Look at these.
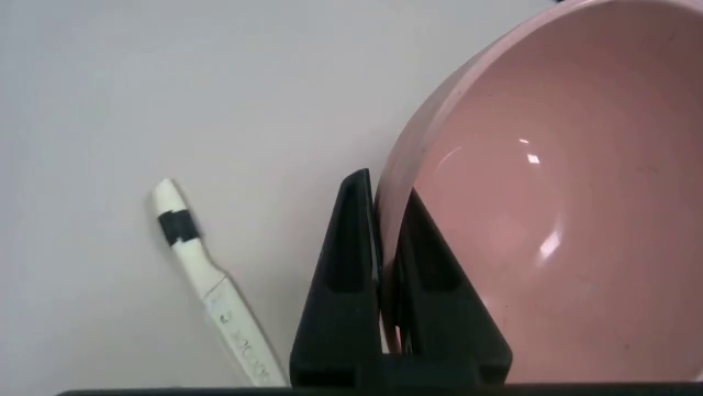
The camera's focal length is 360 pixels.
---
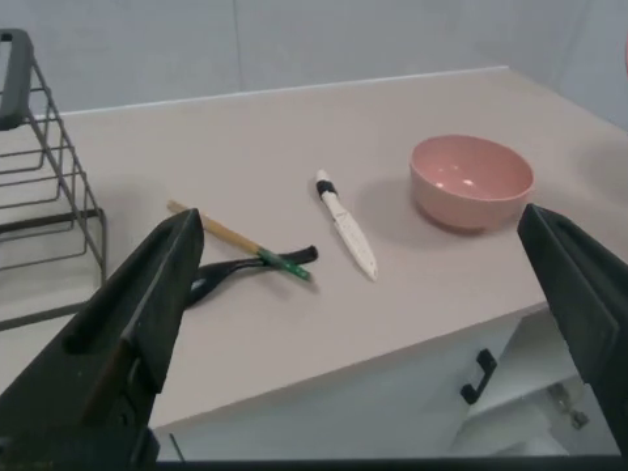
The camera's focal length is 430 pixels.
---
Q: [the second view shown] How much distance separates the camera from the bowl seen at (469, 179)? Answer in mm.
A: 573
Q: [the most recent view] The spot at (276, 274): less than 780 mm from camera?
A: yes
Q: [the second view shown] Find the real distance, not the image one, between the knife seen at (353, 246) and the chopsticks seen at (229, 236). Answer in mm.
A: 141
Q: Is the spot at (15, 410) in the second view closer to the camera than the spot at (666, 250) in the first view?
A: yes
